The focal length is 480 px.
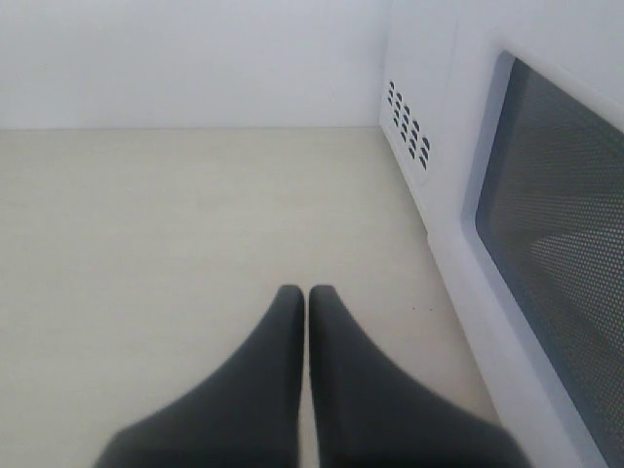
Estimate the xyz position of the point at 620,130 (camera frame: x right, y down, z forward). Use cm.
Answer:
(12.4, -3.3, 19.3)

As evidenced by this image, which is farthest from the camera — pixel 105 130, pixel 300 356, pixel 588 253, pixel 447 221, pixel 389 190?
pixel 105 130

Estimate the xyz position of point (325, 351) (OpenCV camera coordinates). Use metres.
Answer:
(0.003, 0.024, 0.082)

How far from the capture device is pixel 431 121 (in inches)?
17.03

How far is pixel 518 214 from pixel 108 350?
0.976 feet

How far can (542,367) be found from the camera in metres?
0.254

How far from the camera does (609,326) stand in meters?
0.208

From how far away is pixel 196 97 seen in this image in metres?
0.666

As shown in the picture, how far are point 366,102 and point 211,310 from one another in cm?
40.4

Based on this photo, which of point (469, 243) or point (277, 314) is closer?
point (277, 314)

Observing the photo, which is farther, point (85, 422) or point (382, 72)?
point (382, 72)

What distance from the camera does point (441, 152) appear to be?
40.6cm

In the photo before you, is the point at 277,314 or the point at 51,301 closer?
the point at 277,314

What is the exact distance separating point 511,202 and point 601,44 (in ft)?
0.392

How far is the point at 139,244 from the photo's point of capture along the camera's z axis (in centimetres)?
46.5

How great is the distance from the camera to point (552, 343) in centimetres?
25.0

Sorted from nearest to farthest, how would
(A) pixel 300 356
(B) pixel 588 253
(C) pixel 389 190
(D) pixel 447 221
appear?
(A) pixel 300 356
(B) pixel 588 253
(D) pixel 447 221
(C) pixel 389 190

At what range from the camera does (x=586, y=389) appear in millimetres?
224

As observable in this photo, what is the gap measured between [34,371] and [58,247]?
152 millimetres

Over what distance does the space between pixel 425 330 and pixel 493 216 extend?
105 millimetres

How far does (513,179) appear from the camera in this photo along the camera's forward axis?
0.297m

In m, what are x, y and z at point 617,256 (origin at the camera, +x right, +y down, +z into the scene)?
(0.129, 0.019, 0.203)

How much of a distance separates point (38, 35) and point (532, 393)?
2.175 feet
